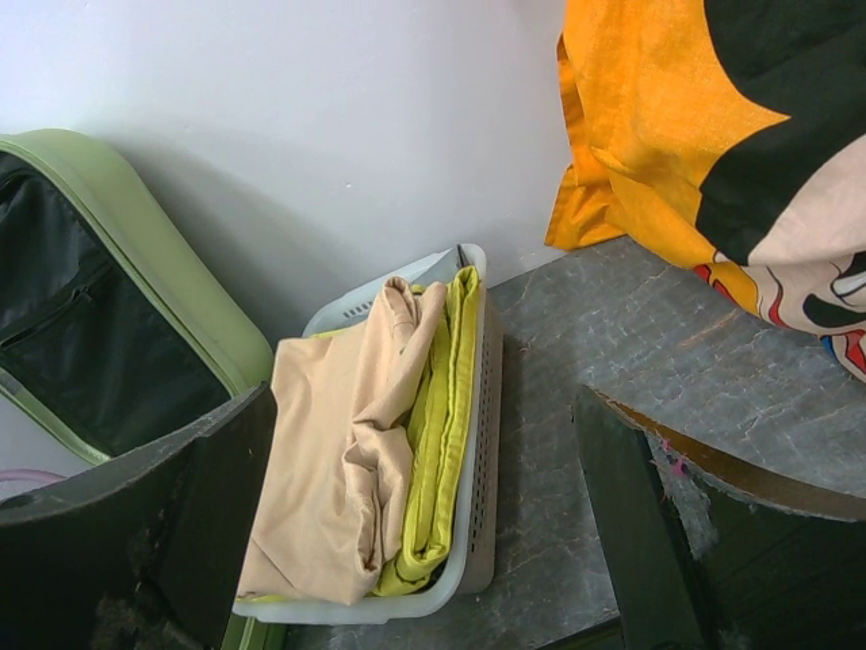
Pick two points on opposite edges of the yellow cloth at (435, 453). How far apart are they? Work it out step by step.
True size ≈ 26.5 cm
Edge pixels: (407, 591), (474, 268)
Size in the image = √((474 - 407)² + (591 - 268)²) = 330 px
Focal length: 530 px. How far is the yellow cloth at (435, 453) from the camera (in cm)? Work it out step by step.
Distance from the camera = focal length · true size / size in the image = 530 · 26.5 / 330 = 42.6 cm
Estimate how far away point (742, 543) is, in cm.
7.1
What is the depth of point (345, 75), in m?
0.495
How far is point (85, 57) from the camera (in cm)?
50.8
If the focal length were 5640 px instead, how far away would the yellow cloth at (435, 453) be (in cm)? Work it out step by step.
Distance from the camera = focal length · true size / size in the image = 5640 · 26.5 / 330 = 452.9 cm
